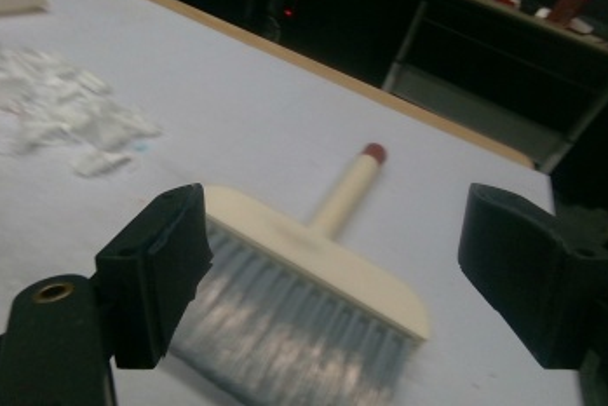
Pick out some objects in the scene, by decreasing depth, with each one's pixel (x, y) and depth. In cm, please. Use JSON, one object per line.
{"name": "red object", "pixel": [375, 150], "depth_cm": 35.6}
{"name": "cream plastic handle", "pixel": [330, 216], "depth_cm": 27.8}

